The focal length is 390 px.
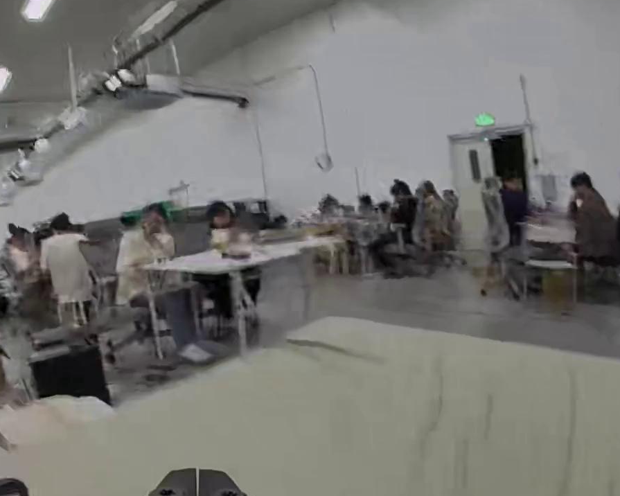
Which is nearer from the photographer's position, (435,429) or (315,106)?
(435,429)

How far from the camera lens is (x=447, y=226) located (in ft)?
18.585

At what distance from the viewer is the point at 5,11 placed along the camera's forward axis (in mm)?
4493

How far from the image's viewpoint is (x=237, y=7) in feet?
23.774

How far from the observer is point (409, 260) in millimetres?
5215

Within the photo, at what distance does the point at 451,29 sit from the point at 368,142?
9.222 feet

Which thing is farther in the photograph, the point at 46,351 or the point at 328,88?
the point at 328,88

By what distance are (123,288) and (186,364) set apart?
77.1 cm

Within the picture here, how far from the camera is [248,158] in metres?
9.736

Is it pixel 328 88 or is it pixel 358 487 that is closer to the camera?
pixel 358 487

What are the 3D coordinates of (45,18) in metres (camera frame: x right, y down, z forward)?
(-4.195, -4.332, 5.159)

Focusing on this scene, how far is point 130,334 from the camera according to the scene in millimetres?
2828

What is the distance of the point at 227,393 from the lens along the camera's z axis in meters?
1.035

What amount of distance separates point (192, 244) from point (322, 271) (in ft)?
12.203

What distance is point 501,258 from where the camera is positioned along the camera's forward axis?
3.856 m

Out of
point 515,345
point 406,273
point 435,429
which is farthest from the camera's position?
point 406,273

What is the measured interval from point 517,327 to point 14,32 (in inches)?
331.07

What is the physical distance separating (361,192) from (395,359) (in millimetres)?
7131

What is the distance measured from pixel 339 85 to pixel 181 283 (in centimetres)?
664.8

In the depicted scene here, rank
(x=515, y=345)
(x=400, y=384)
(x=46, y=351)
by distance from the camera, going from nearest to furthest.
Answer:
(x=400, y=384) → (x=515, y=345) → (x=46, y=351)

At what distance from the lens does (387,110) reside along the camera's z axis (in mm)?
7534

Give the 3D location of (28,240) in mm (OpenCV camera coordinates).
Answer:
(-3137, -194, 3679)

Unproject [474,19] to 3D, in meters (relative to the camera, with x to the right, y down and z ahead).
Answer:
(3.189, -4.104, 6.197)
